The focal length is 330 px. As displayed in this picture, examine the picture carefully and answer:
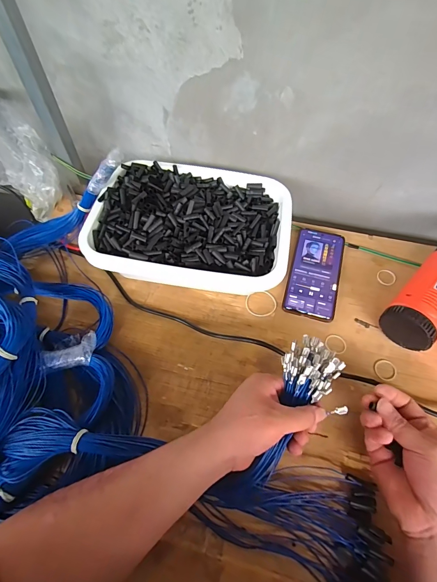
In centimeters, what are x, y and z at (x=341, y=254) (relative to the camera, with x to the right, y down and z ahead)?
(20.4, -6.1, 54.2)

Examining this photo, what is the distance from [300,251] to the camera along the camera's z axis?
544 mm

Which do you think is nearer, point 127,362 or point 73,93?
point 127,362

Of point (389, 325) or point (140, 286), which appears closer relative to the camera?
point (389, 325)

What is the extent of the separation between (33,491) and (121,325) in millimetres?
223

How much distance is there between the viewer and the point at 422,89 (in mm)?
429

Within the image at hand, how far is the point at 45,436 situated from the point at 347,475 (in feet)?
1.14

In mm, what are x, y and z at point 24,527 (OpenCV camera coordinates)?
(-179, 218, 300)

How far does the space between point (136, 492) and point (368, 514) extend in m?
0.25

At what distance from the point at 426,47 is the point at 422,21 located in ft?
0.10

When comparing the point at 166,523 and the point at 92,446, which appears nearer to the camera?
the point at 166,523

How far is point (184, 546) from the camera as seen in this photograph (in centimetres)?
35.5

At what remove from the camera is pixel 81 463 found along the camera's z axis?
0.38m

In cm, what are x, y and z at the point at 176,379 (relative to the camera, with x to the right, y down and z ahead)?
(-5.8, 12.1, 44.7)

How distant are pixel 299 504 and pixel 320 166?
0.51m

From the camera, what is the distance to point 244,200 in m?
0.53

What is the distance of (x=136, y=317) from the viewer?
49.6 centimetres

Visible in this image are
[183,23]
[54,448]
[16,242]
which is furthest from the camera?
[16,242]

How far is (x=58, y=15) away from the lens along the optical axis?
1.489 feet

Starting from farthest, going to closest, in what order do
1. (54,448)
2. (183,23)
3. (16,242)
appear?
(16,242) > (183,23) > (54,448)

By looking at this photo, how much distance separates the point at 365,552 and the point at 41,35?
2.563 feet

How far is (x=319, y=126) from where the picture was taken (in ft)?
1.66

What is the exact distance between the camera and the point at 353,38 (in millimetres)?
401
